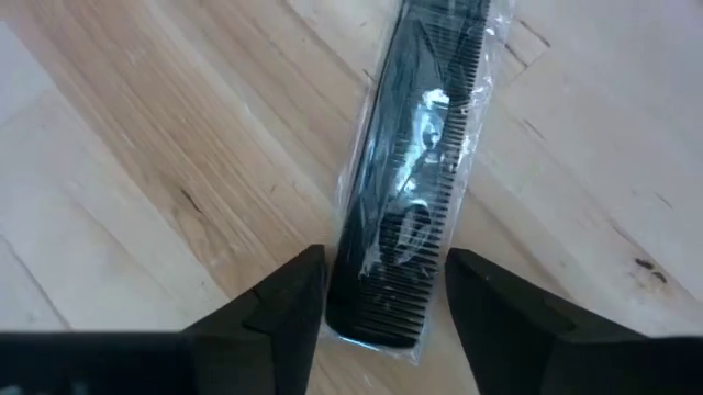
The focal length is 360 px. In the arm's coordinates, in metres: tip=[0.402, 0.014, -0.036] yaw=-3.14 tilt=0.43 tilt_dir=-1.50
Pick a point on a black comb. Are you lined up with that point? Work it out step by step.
Black comb: at (387, 264)
Where the gripper would land: (387, 259)
Offset right in the picture: about -0.001 m
Offset up in the picture: about 0.001 m
Picture right, in the arm's axes = (cos(yaw), sin(yaw)) = (cos(-3.14), sin(-3.14)) = (-1.000, -0.002)
Picture up, in the arm's axes = (-sin(yaw), cos(yaw)) = (0.002, -1.000)
Move = offset right * picture right + offset up * picture up = -0.001 * (-1.000, -0.002) + 0.001 * (0.002, -1.000) = (0.001, -0.001) m
New position = tip + move = (0.402, 0.014) + (0.001, -0.001) = (0.403, 0.013) m
Length of the move = sqrt(0.001^2 + (-0.001)^2) = 0.001 m
Lined up (within 0.02 m)? 0.001 < 0.02, so yes
